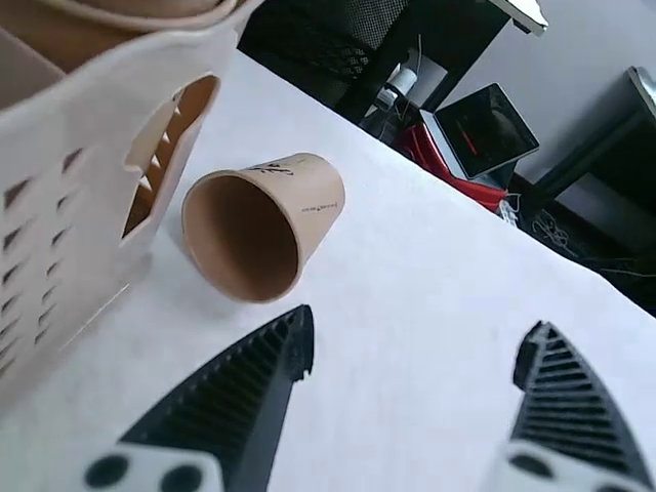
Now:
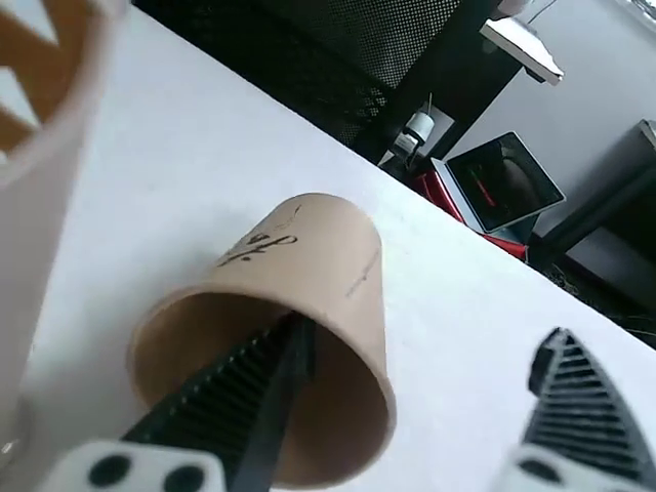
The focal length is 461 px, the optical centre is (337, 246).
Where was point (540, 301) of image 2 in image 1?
[471, 216]
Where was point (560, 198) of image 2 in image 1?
[535, 145]
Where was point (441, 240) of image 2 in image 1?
[395, 171]
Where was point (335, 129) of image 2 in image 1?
[326, 87]
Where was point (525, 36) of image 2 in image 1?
out of view
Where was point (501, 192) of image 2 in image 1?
[484, 140]
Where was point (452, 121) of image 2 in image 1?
[445, 72]
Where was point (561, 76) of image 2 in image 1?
[545, 26]
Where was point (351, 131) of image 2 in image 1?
[339, 88]
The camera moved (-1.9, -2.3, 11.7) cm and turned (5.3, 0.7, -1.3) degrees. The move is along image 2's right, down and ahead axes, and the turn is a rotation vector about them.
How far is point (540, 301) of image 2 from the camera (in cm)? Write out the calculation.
Match in image 1: (471, 216)
Lens distortion: small
With the camera's turn undone = (471, 216) rotated by (-5.3, -0.7, 1.3) degrees = (465, 262)
Parallax in x = 465 - 540 = -75 px
Pixels from centre = 465 - 337 = 128 px
Depth = (focal length × move right - pixels from centre × move ahead) / parallax = (461 × (-1.9) - 128 × 11.7) / (-75) = (-875.9 - 1497.6) / (-75) = -2373.5 / (-75) = 31.6 cm
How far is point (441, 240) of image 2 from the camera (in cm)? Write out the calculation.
Match in image 1: (395, 171)
Lens distortion: small
With the camera's turn undone = (395, 171) rotated by (-5.3, -0.7, 1.3) degrees = (390, 216)
Parallax in x = 390 - 441 = -51 px
Pixels from centre = 390 - 337 = 53 px
Depth = (focal length × move right - pixels from centre × move ahead) / parallax = (461 × (-1.9) - 53 × 11.7) / (-51) = (-875.9 - 620.1) / (-51) = -1496 / (-51) = 29.3 cm
